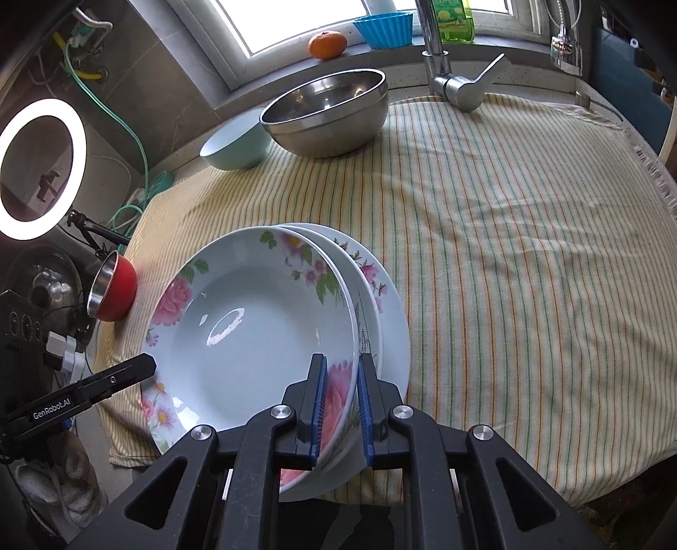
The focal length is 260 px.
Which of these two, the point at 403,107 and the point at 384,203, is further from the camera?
the point at 403,107

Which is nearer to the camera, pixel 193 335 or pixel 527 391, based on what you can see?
pixel 527 391

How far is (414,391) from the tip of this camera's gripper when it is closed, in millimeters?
54

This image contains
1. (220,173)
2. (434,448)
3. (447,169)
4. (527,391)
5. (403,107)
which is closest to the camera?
(434,448)

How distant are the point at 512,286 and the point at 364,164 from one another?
0.179 meters

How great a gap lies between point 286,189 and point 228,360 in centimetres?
18.2

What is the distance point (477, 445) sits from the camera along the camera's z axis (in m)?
0.058

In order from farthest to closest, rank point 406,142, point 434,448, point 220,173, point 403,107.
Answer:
point 220,173, point 403,107, point 406,142, point 434,448

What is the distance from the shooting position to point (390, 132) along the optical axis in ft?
0.828

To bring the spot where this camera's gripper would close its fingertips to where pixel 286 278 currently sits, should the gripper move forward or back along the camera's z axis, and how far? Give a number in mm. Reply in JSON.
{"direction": "forward", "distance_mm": 36}

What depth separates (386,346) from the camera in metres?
0.133

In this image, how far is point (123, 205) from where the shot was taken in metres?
0.511

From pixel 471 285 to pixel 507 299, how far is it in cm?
2.8

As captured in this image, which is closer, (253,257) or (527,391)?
(527,391)

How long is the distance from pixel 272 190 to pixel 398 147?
0.143m

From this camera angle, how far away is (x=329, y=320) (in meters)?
0.142

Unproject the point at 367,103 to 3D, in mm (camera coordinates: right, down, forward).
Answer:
(25, -170, 187)

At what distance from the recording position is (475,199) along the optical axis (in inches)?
7.26

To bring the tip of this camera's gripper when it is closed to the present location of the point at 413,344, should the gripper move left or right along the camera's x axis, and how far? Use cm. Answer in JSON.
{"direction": "right", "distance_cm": 4.5}

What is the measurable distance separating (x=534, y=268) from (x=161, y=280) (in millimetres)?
398

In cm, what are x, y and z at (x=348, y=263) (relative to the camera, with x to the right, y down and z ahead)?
(0.5, -1.7, 14.0)

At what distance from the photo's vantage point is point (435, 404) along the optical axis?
141 millimetres

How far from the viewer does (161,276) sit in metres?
0.291

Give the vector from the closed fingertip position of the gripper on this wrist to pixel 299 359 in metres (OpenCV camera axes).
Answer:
(-0.025, 0.002, 0.023)

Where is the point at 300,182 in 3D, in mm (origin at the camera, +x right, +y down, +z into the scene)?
(-41, -117, 255)

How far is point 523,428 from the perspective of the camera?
0.117m

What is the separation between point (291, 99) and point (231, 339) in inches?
11.38
